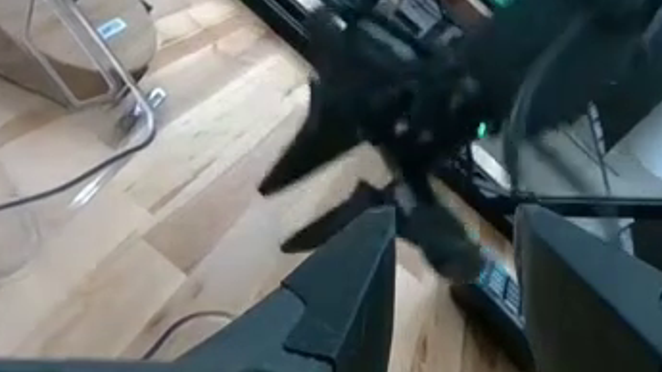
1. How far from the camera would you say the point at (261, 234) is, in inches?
around 19 in
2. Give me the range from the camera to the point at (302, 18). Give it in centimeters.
around 75 cm
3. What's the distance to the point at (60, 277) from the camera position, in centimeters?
around 36 cm
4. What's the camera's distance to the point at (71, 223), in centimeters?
around 39 cm
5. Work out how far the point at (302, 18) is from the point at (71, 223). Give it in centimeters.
around 44 cm
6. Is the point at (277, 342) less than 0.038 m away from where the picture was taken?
no
